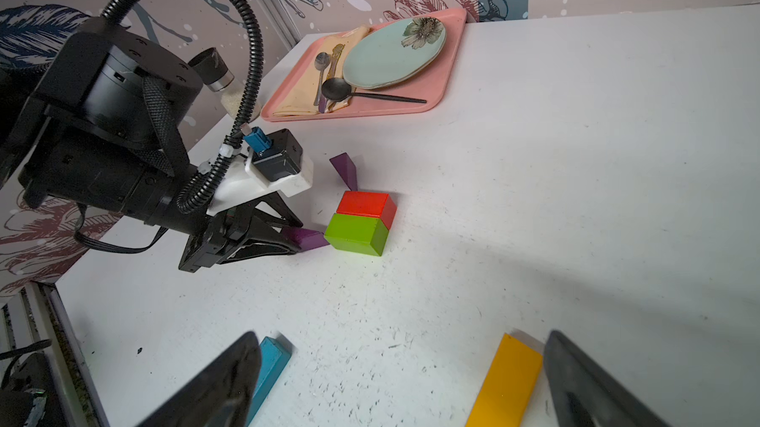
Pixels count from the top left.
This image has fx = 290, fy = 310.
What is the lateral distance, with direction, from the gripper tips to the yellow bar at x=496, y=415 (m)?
From here, 0.062 meters right.
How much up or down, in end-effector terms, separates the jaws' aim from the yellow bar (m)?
You need 0.129 meters down.
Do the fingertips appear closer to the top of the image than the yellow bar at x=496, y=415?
Yes.
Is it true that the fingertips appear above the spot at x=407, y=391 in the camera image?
Yes.
